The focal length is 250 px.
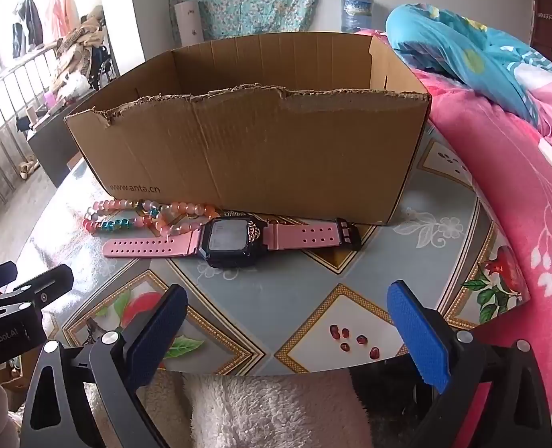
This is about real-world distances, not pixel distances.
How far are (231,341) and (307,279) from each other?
0.068m

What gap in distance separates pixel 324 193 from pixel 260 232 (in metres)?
0.054

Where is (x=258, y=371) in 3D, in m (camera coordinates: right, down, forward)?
(-0.011, 0.091, 0.133)

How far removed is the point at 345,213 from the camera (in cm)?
18.6

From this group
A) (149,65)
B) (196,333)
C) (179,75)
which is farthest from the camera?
(179,75)

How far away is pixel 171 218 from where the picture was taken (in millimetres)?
214

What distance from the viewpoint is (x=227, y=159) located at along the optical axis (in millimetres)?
165

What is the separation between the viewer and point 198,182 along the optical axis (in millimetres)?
191

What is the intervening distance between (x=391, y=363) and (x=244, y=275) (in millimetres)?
123

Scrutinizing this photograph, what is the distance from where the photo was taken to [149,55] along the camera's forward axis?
1.350 metres

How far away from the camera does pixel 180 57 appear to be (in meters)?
0.297

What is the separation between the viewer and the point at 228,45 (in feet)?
0.910

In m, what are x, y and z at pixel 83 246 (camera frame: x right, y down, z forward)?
(-0.205, 0.025, 0.203)

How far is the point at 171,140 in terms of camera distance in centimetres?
15.8

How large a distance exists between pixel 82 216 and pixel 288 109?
0.269m

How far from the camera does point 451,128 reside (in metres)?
0.258

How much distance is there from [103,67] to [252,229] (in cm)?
235.4

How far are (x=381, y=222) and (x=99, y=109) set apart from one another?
305 mm

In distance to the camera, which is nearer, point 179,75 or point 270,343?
point 270,343

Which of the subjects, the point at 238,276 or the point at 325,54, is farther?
the point at 325,54

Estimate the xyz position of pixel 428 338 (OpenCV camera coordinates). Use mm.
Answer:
(51, 39, 65)

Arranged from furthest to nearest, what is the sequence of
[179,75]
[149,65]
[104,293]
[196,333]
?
[179,75], [149,65], [104,293], [196,333]

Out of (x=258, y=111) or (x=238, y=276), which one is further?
(x=238, y=276)
